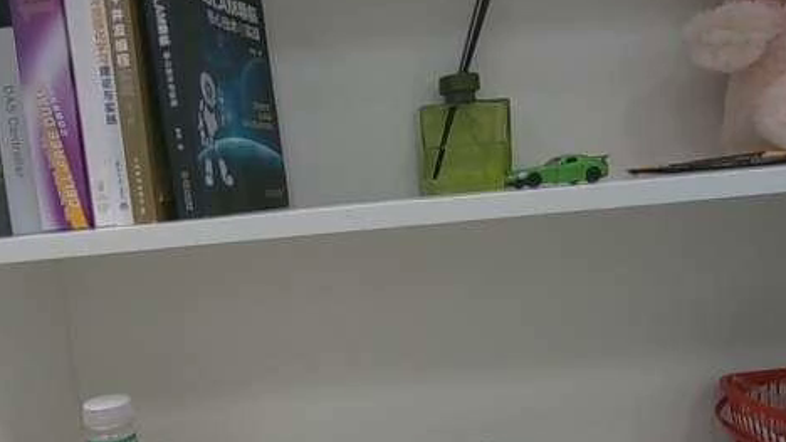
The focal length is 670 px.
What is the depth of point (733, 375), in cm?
73.0
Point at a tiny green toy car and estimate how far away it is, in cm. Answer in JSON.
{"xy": [555, 168], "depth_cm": 48.2}
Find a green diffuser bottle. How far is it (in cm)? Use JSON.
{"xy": [466, 131], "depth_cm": 66.2}
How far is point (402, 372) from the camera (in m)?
0.74
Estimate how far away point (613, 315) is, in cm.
72.7
